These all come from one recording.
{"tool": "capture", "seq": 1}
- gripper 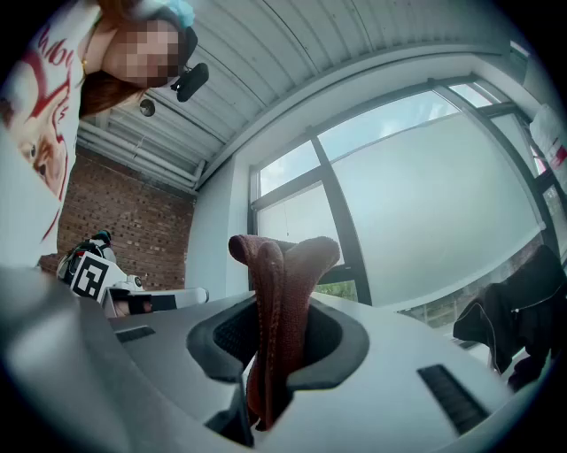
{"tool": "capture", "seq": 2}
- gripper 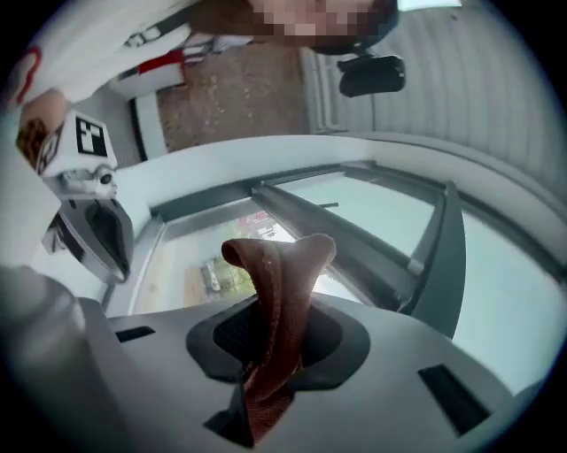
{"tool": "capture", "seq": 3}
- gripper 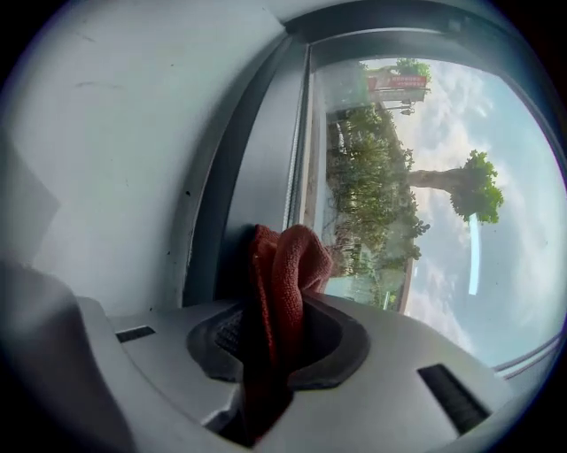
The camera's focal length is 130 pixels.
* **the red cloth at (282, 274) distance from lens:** 0.09 m
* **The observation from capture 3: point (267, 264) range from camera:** 0.10 m
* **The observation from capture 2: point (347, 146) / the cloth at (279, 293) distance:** 1.48 m
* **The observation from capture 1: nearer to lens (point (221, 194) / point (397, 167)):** Point (397, 167)
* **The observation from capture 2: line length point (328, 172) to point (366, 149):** 0.79 m
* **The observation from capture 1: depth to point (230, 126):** 1.49 m
